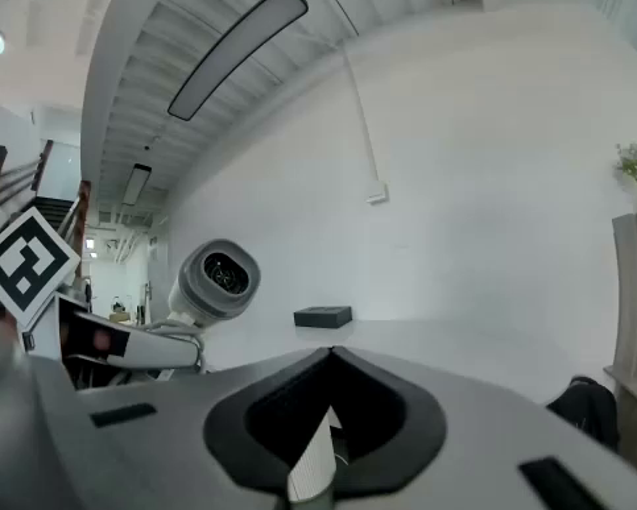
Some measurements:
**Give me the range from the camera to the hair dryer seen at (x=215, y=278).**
16.1cm.

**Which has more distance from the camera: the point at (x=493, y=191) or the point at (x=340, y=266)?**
The point at (x=340, y=266).

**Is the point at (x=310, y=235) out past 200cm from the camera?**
No.

